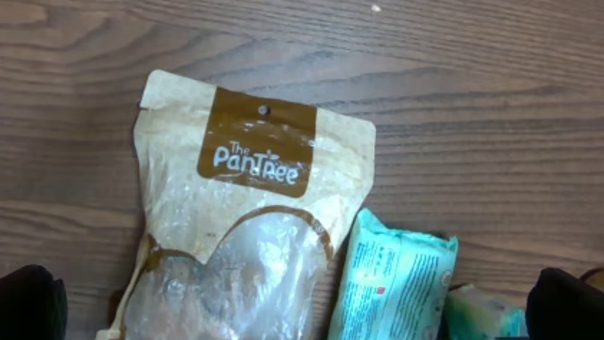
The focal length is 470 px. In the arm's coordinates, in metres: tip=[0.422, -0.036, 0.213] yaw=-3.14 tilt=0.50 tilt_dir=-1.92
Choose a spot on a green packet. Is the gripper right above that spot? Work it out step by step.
Green packet: pixel (399, 266)
Spot straight below the gripper: (221, 189)
Error right in the picture ≈ 0.116 m
Error up in the picture ≈ -0.051 m
Picture right, in the arm's axes = (cos(yaw), sin(yaw)) = (cos(-3.14), sin(-3.14)) = (-1.000, -0.002)
Picture up, in the arm's axes = (-sin(yaw), cos(yaw)) = (0.002, -1.000)
Move = error right · picture right + error up · picture up = 0.116 · (-1.000, -0.002) + (-0.051) · (0.002, -1.000) = (-0.116, 0.051) m
New position = tip + move = (0.422, -0.036) + (-0.116, 0.051) = (0.306, 0.015) m
Distance to move = √((-0.116)² + 0.051²) = 0.127 m
Lined up (within 0.02 m)? 0.127 ≥ 0.02, so no
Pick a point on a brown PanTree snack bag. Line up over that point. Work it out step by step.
Brown PanTree snack bag: pixel (256, 164)
Spot straight below the gripper: (221, 189)
Error right in the picture ≈ 0.021 m
Error up in the picture ≈ 0.015 m
Picture right, in the arm's axes = (cos(yaw), sin(yaw)) = (cos(-3.14), sin(-3.14)) = (-1.000, -0.002)
Picture up, in the arm's axes = (-sin(yaw), cos(yaw)) = (0.002, -1.000)
Move = error right · picture right + error up · picture up = 0.021 · (-1.000, -0.002) + 0.015 · (0.002, -1.000) = (-0.021, -0.015) m
New position = tip + move = (0.422, -0.036) + (-0.021, -0.015) = (0.401, -0.051) m
Distance to move = √((-0.021)² + (-0.015)²) = 0.026 m
Already lined up (within 0.02 m)? 0.026 ≥ 0.02, so no
